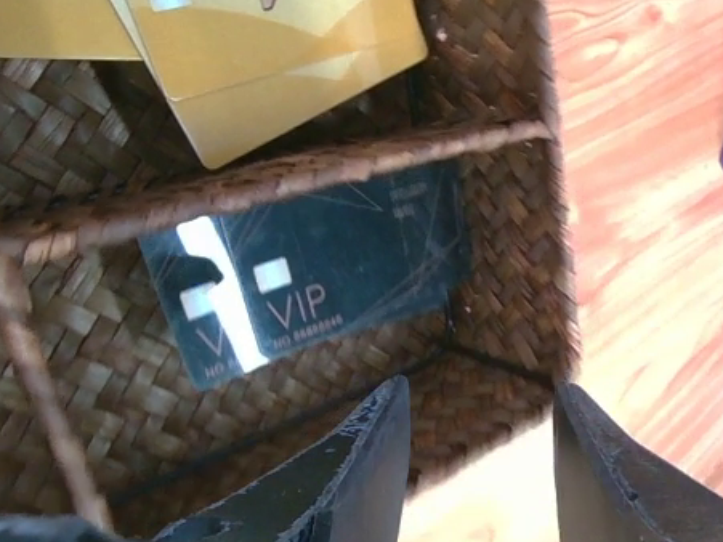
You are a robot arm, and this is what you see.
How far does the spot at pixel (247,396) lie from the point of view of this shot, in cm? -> It's roughly 26 cm from the lens.
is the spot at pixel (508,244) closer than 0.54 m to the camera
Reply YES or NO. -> YES
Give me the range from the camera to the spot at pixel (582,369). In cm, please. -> Estimated at 35 cm.
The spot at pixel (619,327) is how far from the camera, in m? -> Close to 0.36 m.
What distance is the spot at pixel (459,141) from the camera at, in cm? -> It's about 19 cm away.
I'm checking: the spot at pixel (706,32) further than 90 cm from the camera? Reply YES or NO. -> NO
